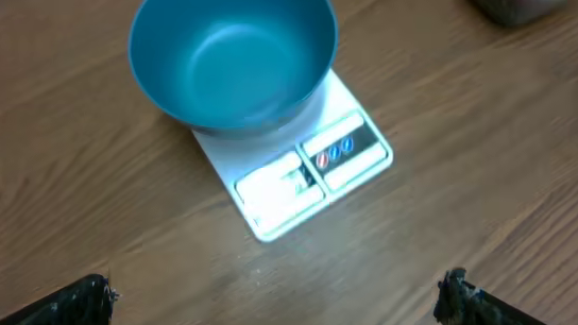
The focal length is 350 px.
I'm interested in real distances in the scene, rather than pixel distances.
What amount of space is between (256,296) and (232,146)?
0.14 m

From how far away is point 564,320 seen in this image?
11.59 inches

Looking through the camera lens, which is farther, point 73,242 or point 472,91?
point 472,91

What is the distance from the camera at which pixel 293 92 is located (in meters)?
0.33

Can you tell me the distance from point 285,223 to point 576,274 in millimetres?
262

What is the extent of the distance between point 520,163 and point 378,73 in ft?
0.55

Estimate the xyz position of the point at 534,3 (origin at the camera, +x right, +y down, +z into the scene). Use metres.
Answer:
(0.251, -0.162, 0.362)

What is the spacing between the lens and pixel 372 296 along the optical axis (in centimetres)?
30.3

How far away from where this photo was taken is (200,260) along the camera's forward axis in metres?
0.32

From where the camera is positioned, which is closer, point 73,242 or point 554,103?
point 73,242

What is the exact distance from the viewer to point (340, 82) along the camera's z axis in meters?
0.35

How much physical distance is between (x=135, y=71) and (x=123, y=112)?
0.399 ft

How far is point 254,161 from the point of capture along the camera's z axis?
1.061 feet

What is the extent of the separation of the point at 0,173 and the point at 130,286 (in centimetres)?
18.9

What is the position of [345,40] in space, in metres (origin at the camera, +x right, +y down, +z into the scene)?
(0.064, -0.137, 0.396)

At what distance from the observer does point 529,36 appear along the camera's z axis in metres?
0.39

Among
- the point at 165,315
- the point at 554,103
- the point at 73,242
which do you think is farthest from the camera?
the point at 554,103

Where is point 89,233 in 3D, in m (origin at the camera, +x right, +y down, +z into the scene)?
(-0.193, 0.068, 0.325)

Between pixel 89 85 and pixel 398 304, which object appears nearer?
pixel 398 304

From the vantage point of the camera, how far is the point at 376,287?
306 mm

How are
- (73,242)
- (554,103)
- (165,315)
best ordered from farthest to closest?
(554,103)
(73,242)
(165,315)

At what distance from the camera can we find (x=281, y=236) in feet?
1.05

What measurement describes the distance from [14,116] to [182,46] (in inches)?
8.43
